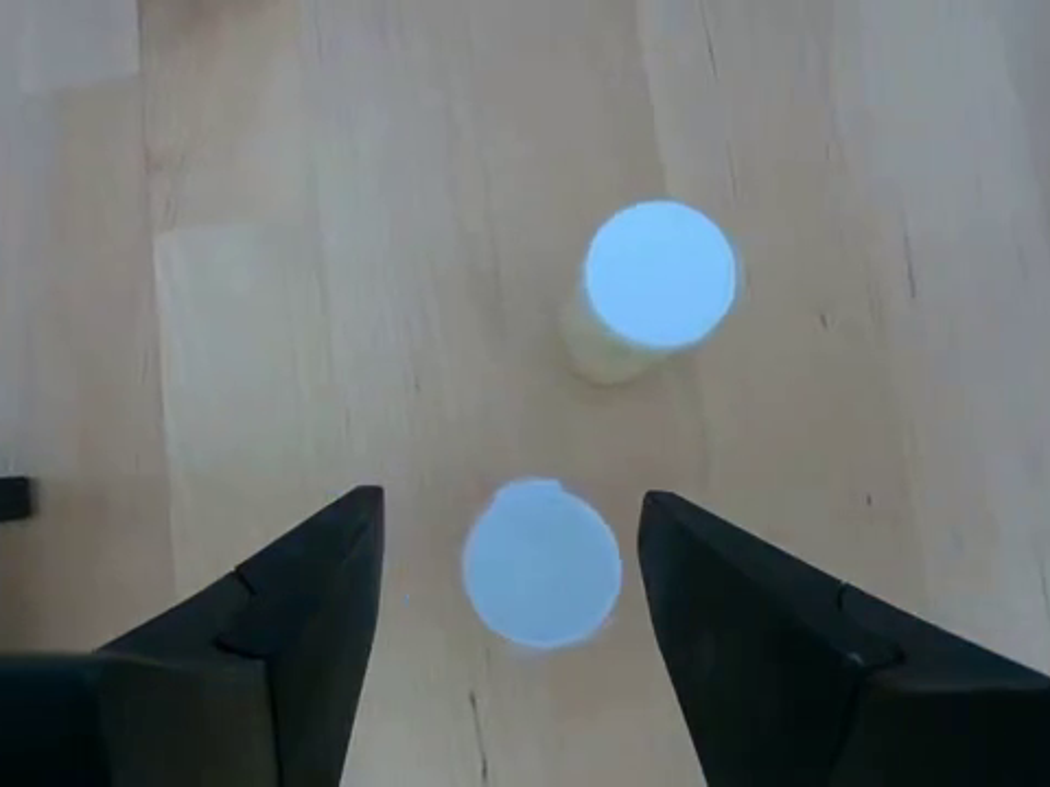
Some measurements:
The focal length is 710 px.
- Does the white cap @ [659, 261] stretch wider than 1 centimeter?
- Yes
